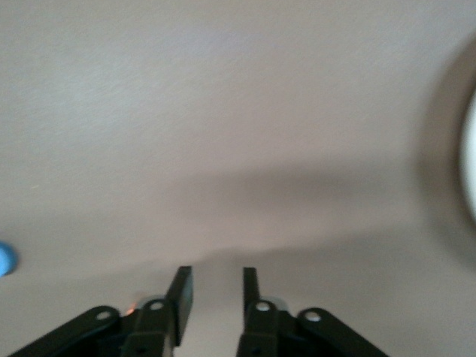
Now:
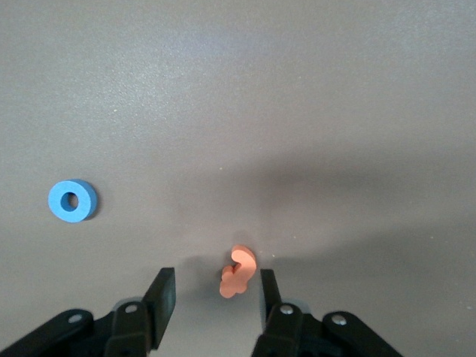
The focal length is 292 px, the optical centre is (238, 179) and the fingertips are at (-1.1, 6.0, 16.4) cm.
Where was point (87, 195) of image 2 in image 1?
[2, 255]
